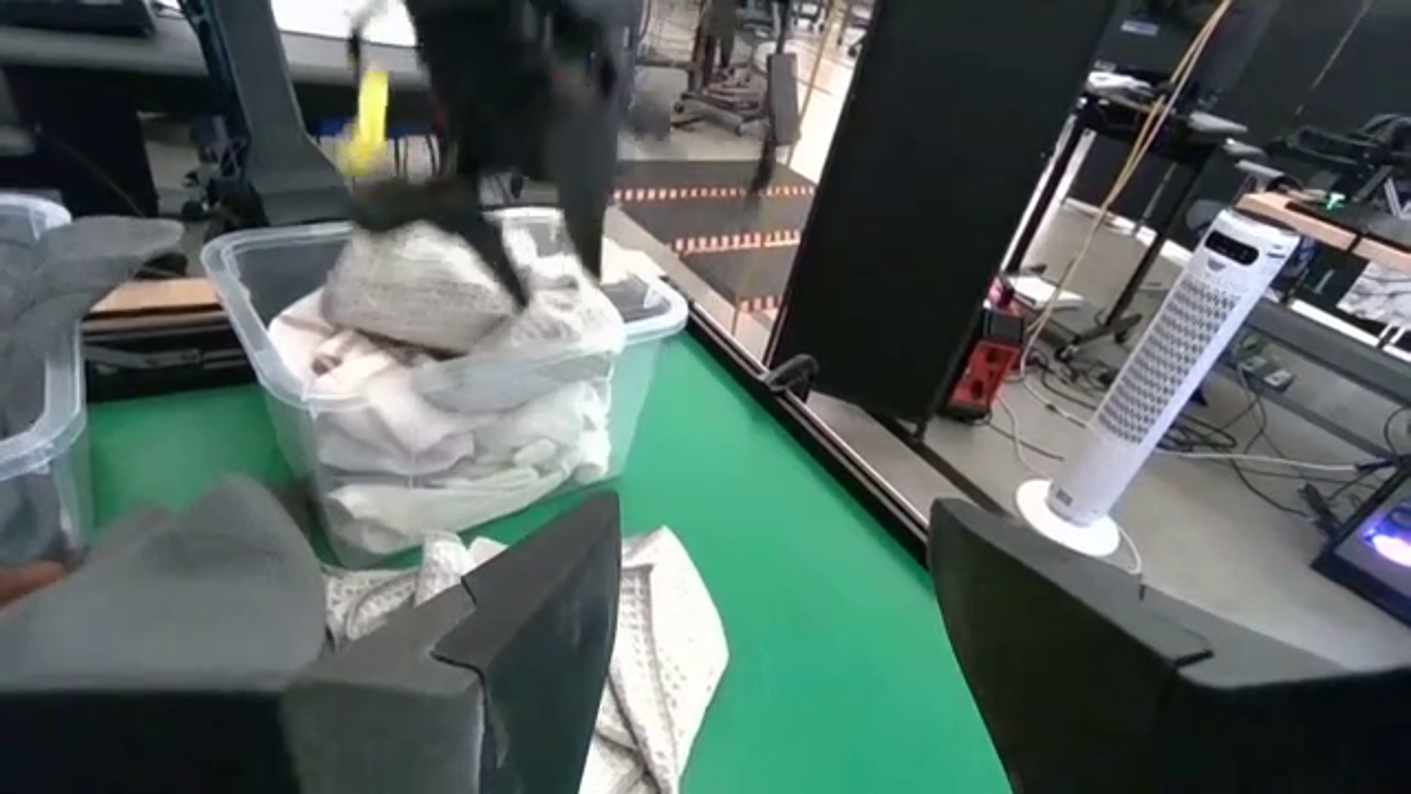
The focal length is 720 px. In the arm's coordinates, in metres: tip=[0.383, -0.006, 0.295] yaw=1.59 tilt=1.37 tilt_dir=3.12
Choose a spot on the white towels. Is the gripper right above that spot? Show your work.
White towels: pixel (453, 351)
Going straight down, the gripper lands: below the image
Offset right in the image ≈ -0.143 m
Offset up in the image ≈ 0.296 m
Image right, in the arm's axes = (cos(yaw), sin(yaw)) = (cos(1.59), sin(1.59)) = (-0.019, 1.000)
Image up, in the arm's axes = (-sin(yaw), cos(yaw)) = (-1.000, -0.019)
Move = offset right × image right + offset up × image up = -0.143 × (-0.019, 1.000) + 0.296 × (-1.000, -0.019) = (-0.293, -0.149) m
Goal = tip + move = (0.383, -0.006) + (-0.293, -0.149) = (0.090, -0.155) m
Distance to move = √((-0.293)² + (-0.149)²) = 0.329 m
Lined up (within 0.02 m)? 0.329 ≥ 0.02, so no
